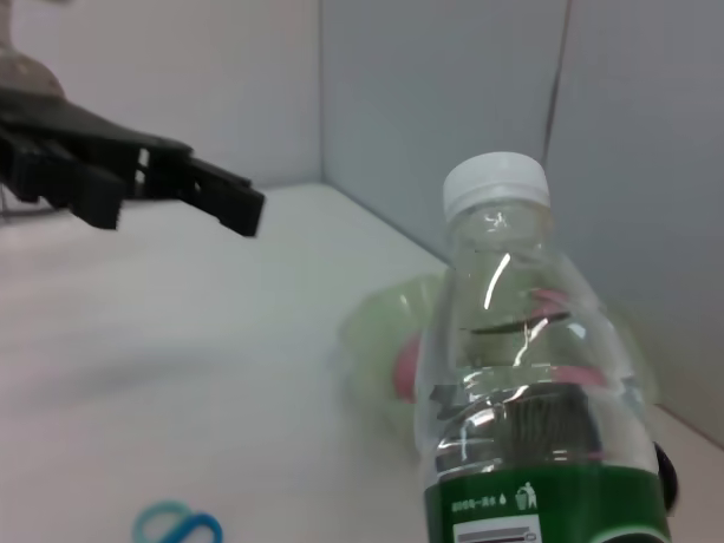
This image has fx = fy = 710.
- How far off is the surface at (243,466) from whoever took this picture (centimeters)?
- 45.9 cm
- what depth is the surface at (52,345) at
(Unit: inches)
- 22.7 in
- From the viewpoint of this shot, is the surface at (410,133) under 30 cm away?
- no
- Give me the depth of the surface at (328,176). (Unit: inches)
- 37.0 in
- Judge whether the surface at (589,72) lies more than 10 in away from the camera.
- yes
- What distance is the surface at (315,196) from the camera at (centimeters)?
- 90.2 cm
